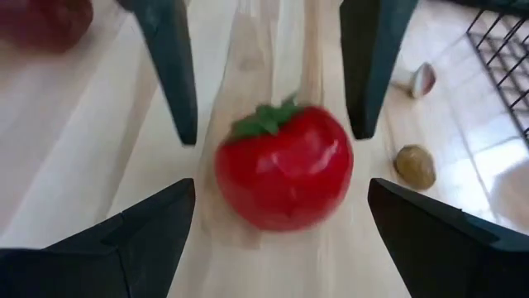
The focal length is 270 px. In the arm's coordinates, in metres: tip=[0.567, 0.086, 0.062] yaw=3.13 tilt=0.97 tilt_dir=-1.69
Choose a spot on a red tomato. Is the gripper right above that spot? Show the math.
Red tomato: pixel (283, 172)
Where the gripper would land: (289, 194)
Offset right in the image ≈ -0.003 m
Offset up in the image ≈ 0.008 m
Image right, in the arm's axes = (cos(yaw), sin(yaw)) = (cos(3.13), sin(3.13)) = (-1.000, 0.012)
Image up, in the arm's axes = (-sin(yaw), cos(yaw)) = (-0.012, -1.000)
Move = offset right × image right + offset up × image up = -0.003 × (-1.000, 0.012) + 0.008 × (-0.012, -1.000) = (0.003, -0.008) m
New position = tip + move = (0.567, 0.086) + (0.003, -0.008) = (0.570, 0.078) m
Distance to move = √(0.003² + (-0.008)²) = 0.009 m
Lined up (within 0.02 m)? 0.009 < 0.02, so yes
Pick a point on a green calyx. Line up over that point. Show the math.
Green calyx: pixel (261, 123)
Where the gripper would land: (289, 194)
Offset right in the image ≈ -0.012 m
Offset up in the image ≈ 0.028 m
Image right, in the arm's axes = (cos(yaw), sin(yaw)) = (cos(3.13), sin(3.13)) = (-1.000, 0.012)
Image up, in the arm's axes = (-sin(yaw), cos(yaw)) = (-0.012, -1.000)
Move = offset right × image right + offset up × image up = -0.012 × (-1.000, 0.012) + 0.028 × (-0.012, -1.000) = (0.012, -0.028) m
New position = tip + move = (0.567, 0.086) + (0.012, -0.028) = (0.579, 0.058) m
Distance to move = √(0.012² + (-0.028)²) = 0.030 m
Lined up before the move (within 0.02 m)? 0.030 ≥ 0.02, so no
